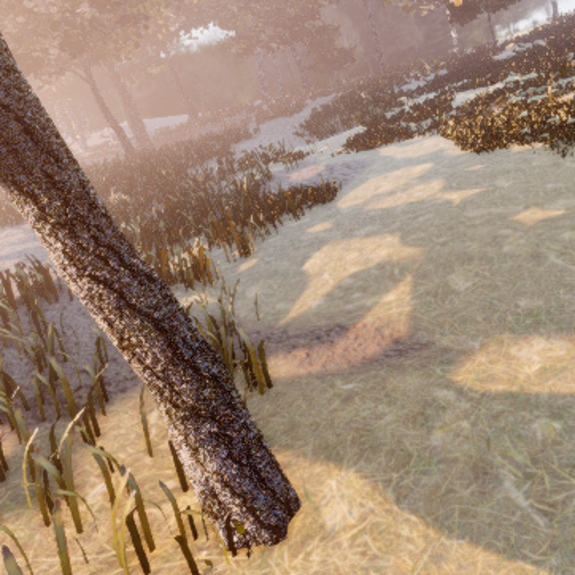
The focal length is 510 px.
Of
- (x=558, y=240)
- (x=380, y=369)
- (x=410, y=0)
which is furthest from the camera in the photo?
(x=410, y=0)

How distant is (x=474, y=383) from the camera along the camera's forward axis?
22.5ft

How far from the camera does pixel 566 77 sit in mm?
21404

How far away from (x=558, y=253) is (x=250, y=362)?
5.84 meters

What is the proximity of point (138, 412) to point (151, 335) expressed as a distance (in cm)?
374

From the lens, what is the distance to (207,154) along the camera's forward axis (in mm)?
38096

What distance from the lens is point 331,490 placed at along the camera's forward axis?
19.6ft

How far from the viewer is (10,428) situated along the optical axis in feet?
28.1

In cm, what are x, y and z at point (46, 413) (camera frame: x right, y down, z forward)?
(-353, 179, 874)

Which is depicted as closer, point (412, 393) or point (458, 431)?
point (458, 431)

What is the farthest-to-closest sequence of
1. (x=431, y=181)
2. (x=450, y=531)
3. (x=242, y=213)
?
1. (x=242, y=213)
2. (x=431, y=181)
3. (x=450, y=531)

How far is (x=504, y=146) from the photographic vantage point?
15.2 m

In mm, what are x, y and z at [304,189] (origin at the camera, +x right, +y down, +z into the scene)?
(665, -3666, 18526)

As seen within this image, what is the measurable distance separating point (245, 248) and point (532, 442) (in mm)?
10358

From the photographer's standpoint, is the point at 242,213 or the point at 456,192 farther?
the point at 242,213

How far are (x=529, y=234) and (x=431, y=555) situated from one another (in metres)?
7.01

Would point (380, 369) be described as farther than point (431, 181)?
No

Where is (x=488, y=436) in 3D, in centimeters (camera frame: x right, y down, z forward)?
(237, 170, 598)

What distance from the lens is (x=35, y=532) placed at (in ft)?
21.4

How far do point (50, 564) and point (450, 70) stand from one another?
39.3 meters

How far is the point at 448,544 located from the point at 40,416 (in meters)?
6.36

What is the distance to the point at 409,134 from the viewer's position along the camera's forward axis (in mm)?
21681

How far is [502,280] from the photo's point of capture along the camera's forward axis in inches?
346
